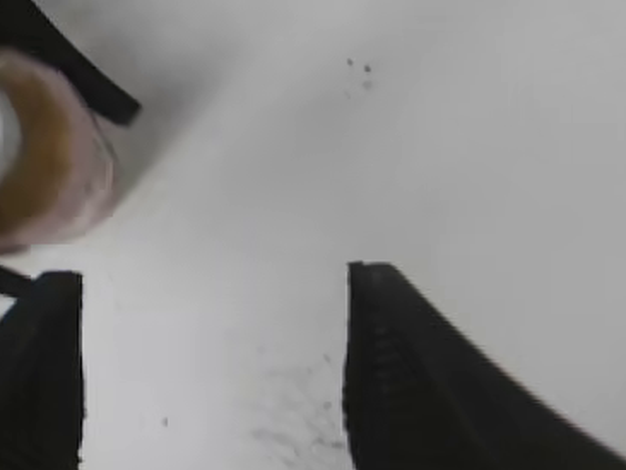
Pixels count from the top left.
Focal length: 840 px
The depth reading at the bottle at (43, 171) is 24.3 centimetres.
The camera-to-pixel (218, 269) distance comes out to 41.2 centimetres.
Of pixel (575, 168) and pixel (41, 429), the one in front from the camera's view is pixel (41, 429).
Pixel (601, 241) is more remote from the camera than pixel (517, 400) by 35.3 centimetres.
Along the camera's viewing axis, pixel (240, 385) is 41.5 centimetres out.
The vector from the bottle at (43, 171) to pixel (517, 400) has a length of 18.8 centimetres.
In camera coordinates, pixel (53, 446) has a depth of 10.0 centimetres.
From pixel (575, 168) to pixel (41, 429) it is 38.4 centimetres.
